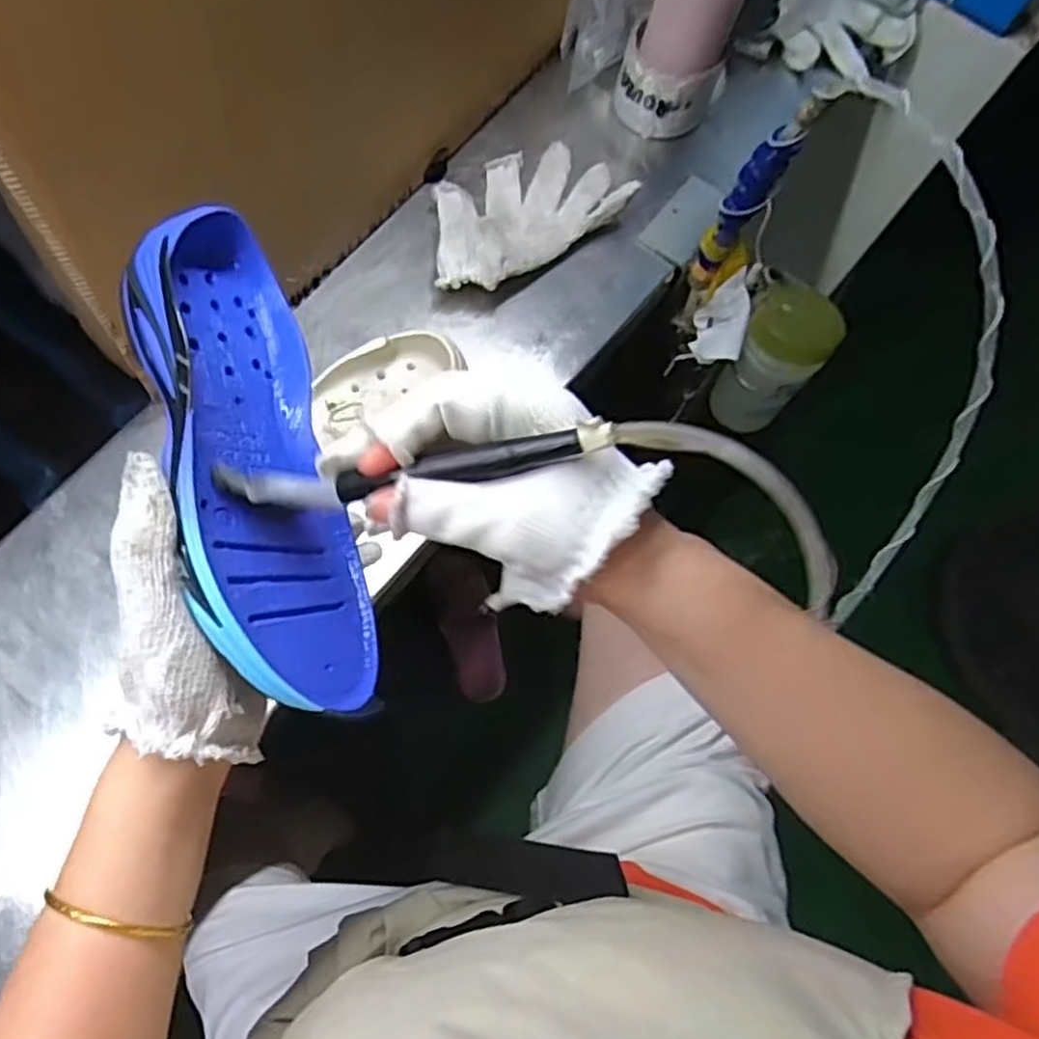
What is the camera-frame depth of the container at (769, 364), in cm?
72.4
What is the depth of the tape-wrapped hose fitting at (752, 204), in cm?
55.8
